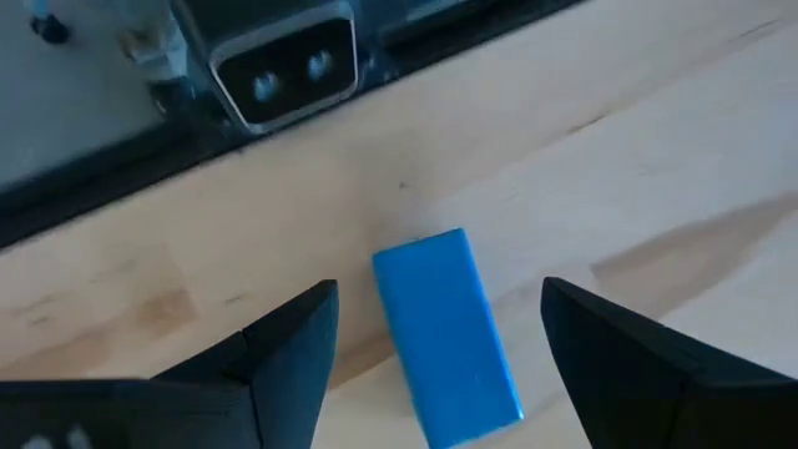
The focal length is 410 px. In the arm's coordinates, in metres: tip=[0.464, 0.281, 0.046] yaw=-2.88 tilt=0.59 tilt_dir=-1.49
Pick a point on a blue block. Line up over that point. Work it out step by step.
Blue block: pixel (466, 404)
Going straight down, the gripper lands at: (433, 297)
Offset right in the image: about 0.010 m
Offset up in the image: about -0.032 m
Image right, in the arm's axes = (cos(yaw), sin(yaw)) = (cos(-2.88), sin(-2.88)) = (-0.966, -0.259)
Image up, in the arm's axes = (-sin(yaw), cos(yaw)) = (0.259, -0.966)
Move = offset right * image right + offset up * image up = 0.010 * (-0.966, -0.259) + (-0.032) * (0.259, -0.966) = (-0.018, 0.028) m
Goal = tip + move = (0.464, 0.281) + (-0.018, 0.028) = (0.446, 0.309) m
Distance to move = sqrt((-0.018)^2 + 0.028^2) = 0.033 m
Lined up already (within 0.02 m)? 0.033 >= 0.02, so no
